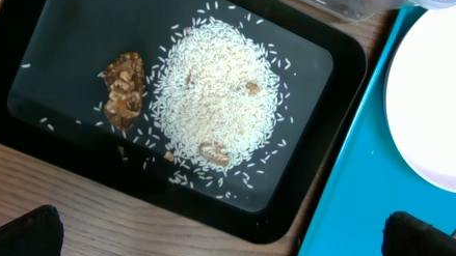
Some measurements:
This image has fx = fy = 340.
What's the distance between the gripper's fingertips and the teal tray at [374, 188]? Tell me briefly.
Around 273 mm to the teal tray.
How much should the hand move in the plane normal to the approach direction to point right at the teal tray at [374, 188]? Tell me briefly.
You'd move 144 mm to the right and 141 mm down.
